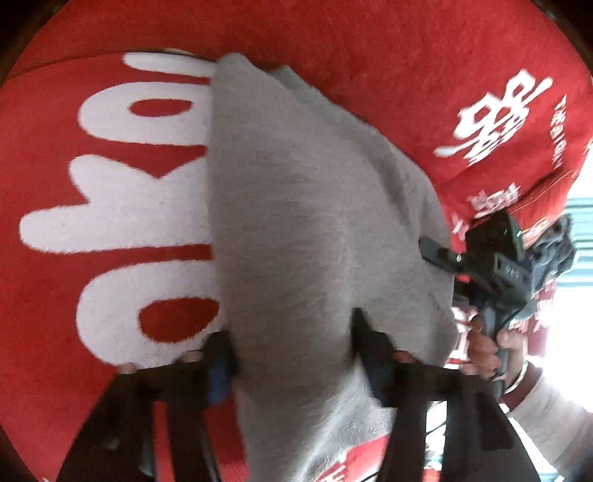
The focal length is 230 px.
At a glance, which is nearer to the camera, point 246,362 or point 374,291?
point 246,362

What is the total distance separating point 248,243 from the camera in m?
0.106

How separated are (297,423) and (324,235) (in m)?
0.095

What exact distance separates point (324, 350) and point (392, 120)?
0.222 metres

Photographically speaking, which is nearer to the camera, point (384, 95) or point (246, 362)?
point (246, 362)

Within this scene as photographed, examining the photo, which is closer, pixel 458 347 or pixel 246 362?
pixel 246 362

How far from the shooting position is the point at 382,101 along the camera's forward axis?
16.4 cm

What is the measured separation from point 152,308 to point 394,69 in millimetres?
227

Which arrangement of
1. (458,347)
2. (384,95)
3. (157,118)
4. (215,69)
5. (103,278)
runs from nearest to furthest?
(103,278) → (157,118) → (215,69) → (384,95) → (458,347)

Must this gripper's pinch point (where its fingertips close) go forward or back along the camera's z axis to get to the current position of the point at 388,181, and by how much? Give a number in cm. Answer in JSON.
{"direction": "forward", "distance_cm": 4.0}

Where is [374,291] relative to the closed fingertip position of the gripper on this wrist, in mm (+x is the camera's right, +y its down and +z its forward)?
(49, -9, 10)

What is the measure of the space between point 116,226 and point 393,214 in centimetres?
18.5

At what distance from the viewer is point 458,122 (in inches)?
6.58

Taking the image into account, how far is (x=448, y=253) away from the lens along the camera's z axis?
6.40 inches

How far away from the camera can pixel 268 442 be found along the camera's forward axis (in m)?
0.091

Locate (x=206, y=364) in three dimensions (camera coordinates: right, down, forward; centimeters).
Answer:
(-3.5, 4.2, 7.4)

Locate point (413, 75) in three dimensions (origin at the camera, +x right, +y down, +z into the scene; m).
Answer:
(0.090, -0.139, 0.122)

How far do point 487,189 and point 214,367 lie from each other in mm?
532

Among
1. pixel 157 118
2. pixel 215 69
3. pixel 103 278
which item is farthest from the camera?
pixel 215 69

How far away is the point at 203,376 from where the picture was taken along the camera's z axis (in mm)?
70

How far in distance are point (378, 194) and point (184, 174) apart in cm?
13.4

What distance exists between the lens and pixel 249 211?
0.352ft

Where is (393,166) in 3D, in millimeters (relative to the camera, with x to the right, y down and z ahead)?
(81, -72, 172)

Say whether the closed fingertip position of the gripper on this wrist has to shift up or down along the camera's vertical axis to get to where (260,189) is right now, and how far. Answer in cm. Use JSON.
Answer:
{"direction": "up", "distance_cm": 6.5}

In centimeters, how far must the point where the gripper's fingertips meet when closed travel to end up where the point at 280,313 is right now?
3.3

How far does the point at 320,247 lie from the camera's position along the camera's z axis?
4.20 inches

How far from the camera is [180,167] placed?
120 mm
